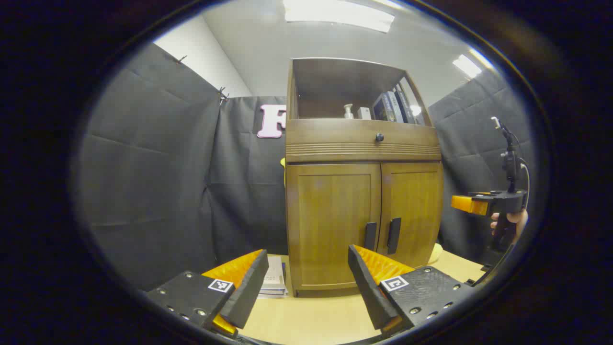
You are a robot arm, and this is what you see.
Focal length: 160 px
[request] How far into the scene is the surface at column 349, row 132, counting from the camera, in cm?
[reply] Close to 49.8 cm.
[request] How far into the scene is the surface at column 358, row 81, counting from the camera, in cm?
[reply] Close to 76.5 cm.
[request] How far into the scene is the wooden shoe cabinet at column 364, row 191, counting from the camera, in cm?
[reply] Close to 48.2 cm.
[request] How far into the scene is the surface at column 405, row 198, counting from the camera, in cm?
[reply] Close to 46.7 cm.
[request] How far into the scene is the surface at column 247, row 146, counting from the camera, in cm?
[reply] Close to 108.1 cm.
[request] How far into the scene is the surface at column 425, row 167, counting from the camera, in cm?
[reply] Close to 47.2 cm.
